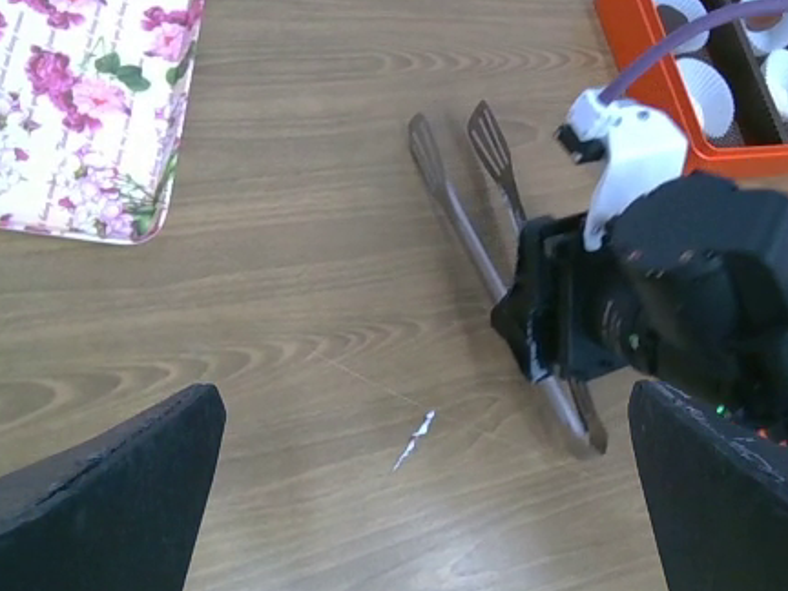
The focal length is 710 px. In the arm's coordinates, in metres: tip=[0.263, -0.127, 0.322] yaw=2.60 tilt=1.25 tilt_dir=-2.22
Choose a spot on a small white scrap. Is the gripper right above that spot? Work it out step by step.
Small white scrap: pixel (431, 413)
Spot straight below the gripper: (265, 512)
Offset right in the image ≈ 0.103 m
Offset up in the image ≈ 0.067 m
Image right, in the arm's axes = (cos(yaw), sin(yaw)) = (cos(2.60), sin(2.60)) = (-0.857, 0.516)
Image up, in the arm's axes = (-sin(yaw), cos(yaw)) = (-0.516, -0.857)
Move = offset right * image right + offset up * image up = 0.103 * (-0.857, 0.516) + 0.067 * (-0.516, -0.857) = (-0.123, -0.004) m
New position = tip + move = (0.263, -0.127) + (-0.123, -0.004) = (0.140, -0.131) m
Distance to move = sqrt((-0.123)^2 + (-0.004)^2) = 0.123 m
Lined up (within 0.02 m)? 0.123 >= 0.02, so no
